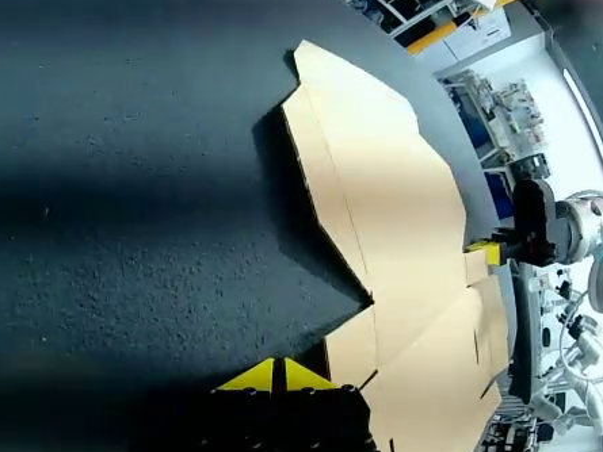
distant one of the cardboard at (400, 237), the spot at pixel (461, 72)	The spot at pixel (461, 72).
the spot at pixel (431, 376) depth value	16.8 cm.
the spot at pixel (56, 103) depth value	6.8 cm.
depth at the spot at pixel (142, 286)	7.5 cm.
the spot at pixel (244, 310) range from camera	9.6 cm.
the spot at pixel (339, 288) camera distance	13.0 cm.
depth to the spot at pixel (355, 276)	13.6 cm.
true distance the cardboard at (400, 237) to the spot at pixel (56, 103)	19.7 cm.
